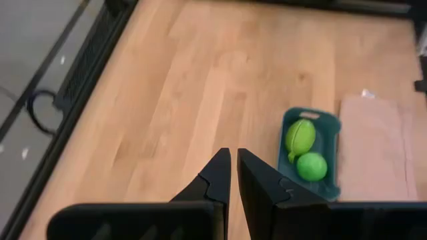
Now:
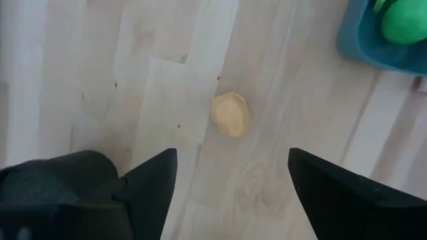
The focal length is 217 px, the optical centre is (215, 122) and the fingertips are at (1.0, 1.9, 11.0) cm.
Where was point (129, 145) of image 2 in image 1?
out of view
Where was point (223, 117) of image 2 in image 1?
out of view
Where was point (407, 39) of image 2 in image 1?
[313, 178]
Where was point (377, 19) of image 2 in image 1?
[294, 166]
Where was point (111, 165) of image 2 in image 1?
out of view
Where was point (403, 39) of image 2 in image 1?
[311, 178]
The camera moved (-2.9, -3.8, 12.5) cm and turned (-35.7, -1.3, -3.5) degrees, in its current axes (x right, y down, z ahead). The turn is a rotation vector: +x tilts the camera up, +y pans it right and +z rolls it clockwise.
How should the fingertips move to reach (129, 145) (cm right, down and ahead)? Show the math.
Same point in image 1: out of view, so can't triangulate
Depth ≈ 30.5 cm
Right of the camera = (x - centre x) × depth / focal length = (129 - 215) × 30.5 / 217 = -12.1 cm
Down from the camera = (y - centre y) × depth / focal length = (145 - 122) × 30.5 / 217 = 3.2 cm
Offset = (right, down, depth) - fingertips = (-12.1, 3.2, 30.5) - (1.0, 1.9, 11.0) = (-13.1, 1.3, 19.5) cm
Would closing now pinch that exact spot? no
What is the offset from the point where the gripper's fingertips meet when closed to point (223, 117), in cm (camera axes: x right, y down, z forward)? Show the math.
Same point in image 1: out of view, so can't triangulate
Depth ≈ 25.9 cm
Right of the camera = (x - centre x) × depth / focal length = (223 - 215) × 25.9 / 217 = 1.0 cm
Down from the camera = (y - centre y) × depth / focal length = (117 - 122) × 25.9 / 217 = -0.6 cm
Offset = (right, down, depth) - fingertips = (1.0, -0.6, 25.9) - (1.0, 1.9, 11.0) = (0.0, -2.5, 14.9) cm
Would closing now pinch that exact spot? no
